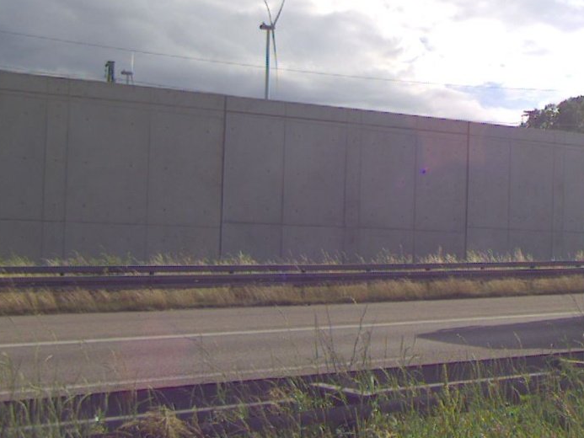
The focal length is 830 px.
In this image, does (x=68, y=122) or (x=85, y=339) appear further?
(x=68, y=122)

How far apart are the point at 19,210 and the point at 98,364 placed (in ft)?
49.2

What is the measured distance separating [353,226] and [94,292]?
40.3ft

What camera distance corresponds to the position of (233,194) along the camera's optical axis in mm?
26600

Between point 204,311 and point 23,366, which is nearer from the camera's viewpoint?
point 23,366

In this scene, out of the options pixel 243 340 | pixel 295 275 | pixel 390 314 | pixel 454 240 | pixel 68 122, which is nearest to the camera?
pixel 243 340

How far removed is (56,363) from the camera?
9.81 m

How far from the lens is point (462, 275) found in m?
23.3

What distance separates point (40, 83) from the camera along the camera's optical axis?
2378 centimetres

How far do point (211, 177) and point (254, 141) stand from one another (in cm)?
186

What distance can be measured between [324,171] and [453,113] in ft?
19.9

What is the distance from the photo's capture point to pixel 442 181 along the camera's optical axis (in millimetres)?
30608

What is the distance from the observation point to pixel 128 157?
2497cm

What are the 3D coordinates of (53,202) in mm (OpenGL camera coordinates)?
(-6695, 438, -23929)

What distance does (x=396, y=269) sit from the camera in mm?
22262

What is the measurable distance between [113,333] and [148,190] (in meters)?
13.1

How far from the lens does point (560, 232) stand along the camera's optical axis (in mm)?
33672

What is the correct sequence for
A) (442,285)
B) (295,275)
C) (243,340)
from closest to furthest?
(243,340) → (295,275) → (442,285)

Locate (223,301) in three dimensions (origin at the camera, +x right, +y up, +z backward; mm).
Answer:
(-1518, -1801, -18813)

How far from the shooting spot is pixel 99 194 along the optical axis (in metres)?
24.6

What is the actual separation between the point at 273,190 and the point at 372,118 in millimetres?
4675

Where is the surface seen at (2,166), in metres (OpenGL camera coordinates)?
(-7.90, 1.38, -23.27)

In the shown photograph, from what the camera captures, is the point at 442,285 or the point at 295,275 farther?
the point at 442,285
